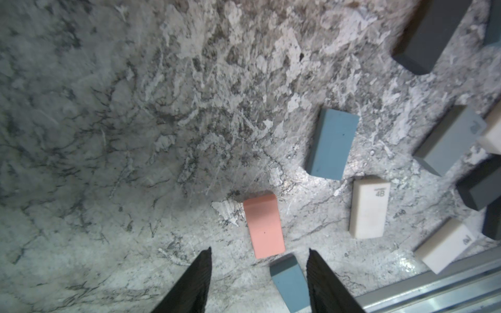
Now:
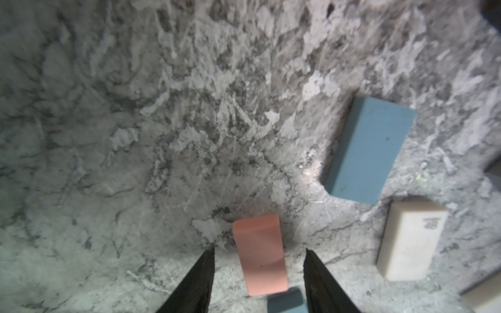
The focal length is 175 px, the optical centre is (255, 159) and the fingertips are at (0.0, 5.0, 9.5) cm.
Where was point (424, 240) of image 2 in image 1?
[377, 204]
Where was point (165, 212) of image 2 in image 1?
[191, 197]
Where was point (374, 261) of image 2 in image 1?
[347, 227]
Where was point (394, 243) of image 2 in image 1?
[358, 209]
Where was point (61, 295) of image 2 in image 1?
[101, 275]
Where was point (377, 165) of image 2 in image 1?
[339, 153]
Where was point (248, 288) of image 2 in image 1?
[255, 254]
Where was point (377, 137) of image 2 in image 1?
[336, 134]
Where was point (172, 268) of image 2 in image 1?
[195, 243]
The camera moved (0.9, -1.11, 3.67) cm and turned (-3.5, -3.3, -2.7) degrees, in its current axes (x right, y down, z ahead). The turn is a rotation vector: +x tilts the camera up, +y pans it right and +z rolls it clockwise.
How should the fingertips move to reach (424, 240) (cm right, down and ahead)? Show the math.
In image 1: (377, 204)
Lens distortion: small
Corrected for the turn = (377, 204) rotated by (3.5, 3.3, 2.7) degrees = (388, 200)
Disparity in y = 200 - 240 = -40 px
Pixels from centre = 200 - 159 = 41 px
Depth = (focal length * move down - pixels from centre * move ahead) / disparity = (175 * (-1.11) - 41 * 3.67) / (-40) = (-194.25 - 150.47) / (-40) = -344.72 / (-40) = 8.6 cm
Right of the camera ~ 8.3 cm
Down from the camera ~ 3.7 cm
From the fingertips = (right, down, depth) - fingertips = (8.3, 3.7, 8.6) - (0.0, 5.0, 9.5) = (8.3, -1.3, -0.9) cm
Between the fingers? no
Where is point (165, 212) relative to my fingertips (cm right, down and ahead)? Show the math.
In image 1: (191, 197)
Lens distortion: small
Corrected for the turn = (191, 197) rotated by (3.5, 3.3, 2.7) degrees = (201, 183)
Disparity in x = 201 - 165 = 36 px
Pixels from centre = 201 - 255 = -54 px
Depth = (focal length * move right - pixels from centre * move ahead) / disparity = (175 * 0.9 - (-54) * 3.67) / 36 = (157.5 - (-198.18)) / 36 = 355.68 / 36 = 9.9 cm
Right of the camera ~ -5.1 cm
Down from the camera ~ 2.8 cm
From the fingertips = (right, down, depth) - fingertips = (-5.1, 2.8, 9.9) - (0.0, 5.0, 9.5) = (-5.1, -2.2, 0.4) cm
Between the fingers? no
